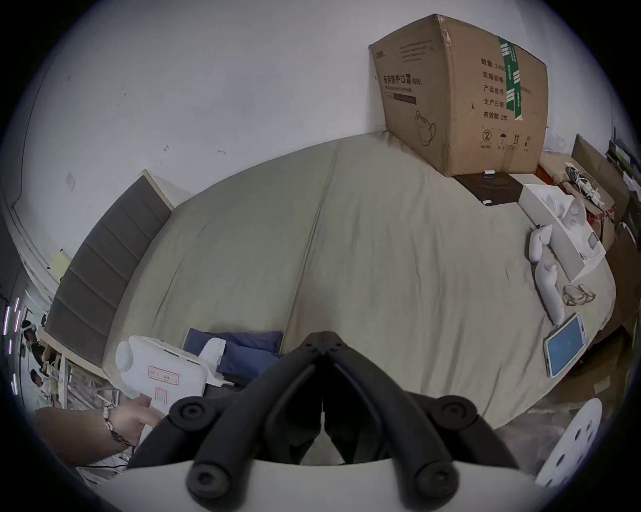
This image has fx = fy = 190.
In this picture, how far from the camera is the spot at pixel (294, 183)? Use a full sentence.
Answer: Seen from the camera, the spot at pixel (294, 183) lies at a depth of 25.6 inches.
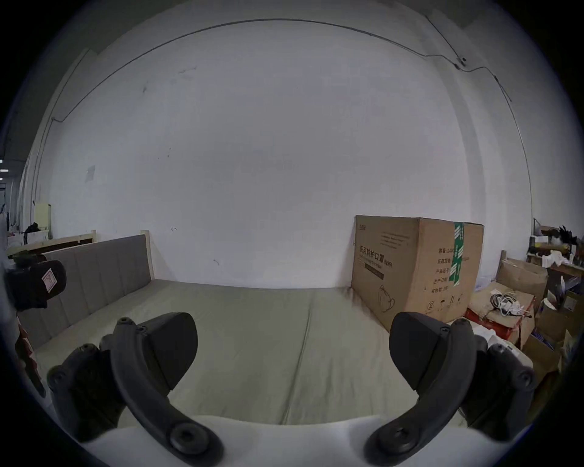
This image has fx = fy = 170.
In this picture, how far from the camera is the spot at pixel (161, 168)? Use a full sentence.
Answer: Seen from the camera, the spot at pixel (161, 168) lies at a depth of 38.9 inches.
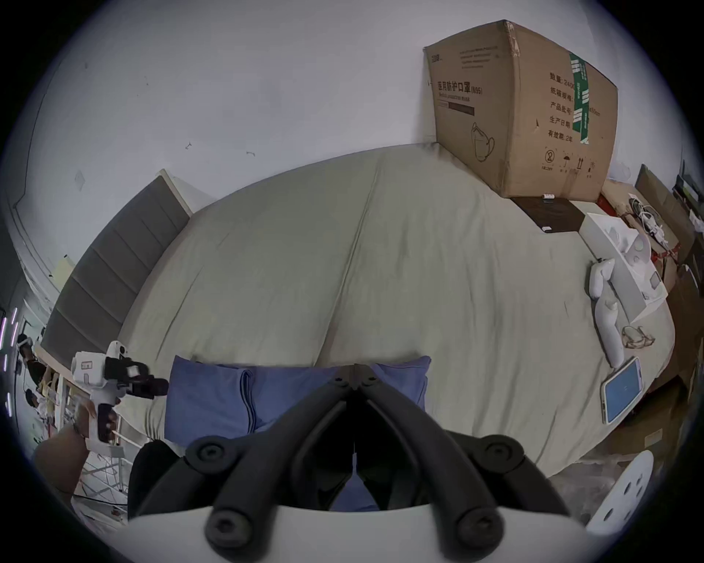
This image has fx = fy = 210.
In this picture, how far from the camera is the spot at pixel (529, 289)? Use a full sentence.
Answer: Seen from the camera, the spot at pixel (529, 289) lies at a depth of 10.8 inches.
